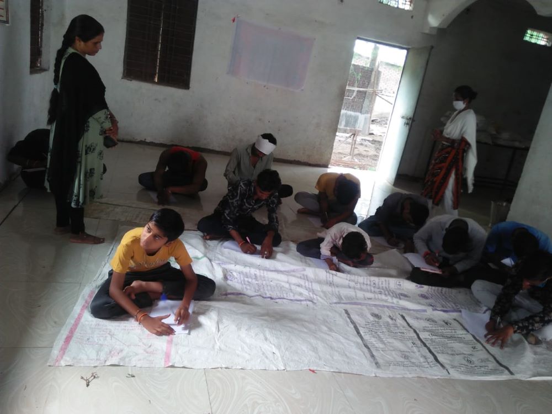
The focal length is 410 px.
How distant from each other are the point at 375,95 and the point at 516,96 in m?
3.18

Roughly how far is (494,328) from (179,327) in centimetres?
171

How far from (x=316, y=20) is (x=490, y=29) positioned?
8.61 ft

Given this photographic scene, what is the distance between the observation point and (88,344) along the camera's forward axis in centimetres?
168

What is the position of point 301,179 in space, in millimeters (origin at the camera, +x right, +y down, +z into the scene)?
(321, -356, 5289)

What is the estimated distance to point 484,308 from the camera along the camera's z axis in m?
2.60

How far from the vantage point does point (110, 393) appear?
149 centimetres

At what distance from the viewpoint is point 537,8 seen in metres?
4.01

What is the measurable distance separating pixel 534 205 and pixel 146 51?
4.73m

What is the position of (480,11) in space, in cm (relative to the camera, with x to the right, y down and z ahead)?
(293, -279, 593)

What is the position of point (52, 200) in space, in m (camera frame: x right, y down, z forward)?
(-1.70, -0.05, 3.14)

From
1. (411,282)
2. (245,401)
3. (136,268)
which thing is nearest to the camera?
(245,401)

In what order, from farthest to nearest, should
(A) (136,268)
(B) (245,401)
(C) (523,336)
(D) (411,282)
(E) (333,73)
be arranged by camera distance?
(E) (333,73), (D) (411,282), (C) (523,336), (A) (136,268), (B) (245,401)

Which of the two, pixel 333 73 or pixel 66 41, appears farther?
pixel 333 73

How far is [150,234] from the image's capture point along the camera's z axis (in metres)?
1.71

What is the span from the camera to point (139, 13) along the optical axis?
5.12m

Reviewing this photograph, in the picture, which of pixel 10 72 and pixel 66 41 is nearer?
pixel 66 41

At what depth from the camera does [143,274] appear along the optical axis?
1.97 meters

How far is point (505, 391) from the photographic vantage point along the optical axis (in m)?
1.93

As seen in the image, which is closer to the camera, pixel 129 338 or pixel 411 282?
pixel 129 338

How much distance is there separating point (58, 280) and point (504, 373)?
2.29 metres

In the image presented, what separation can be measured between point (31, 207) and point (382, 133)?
8.85 meters

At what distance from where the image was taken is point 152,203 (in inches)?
135
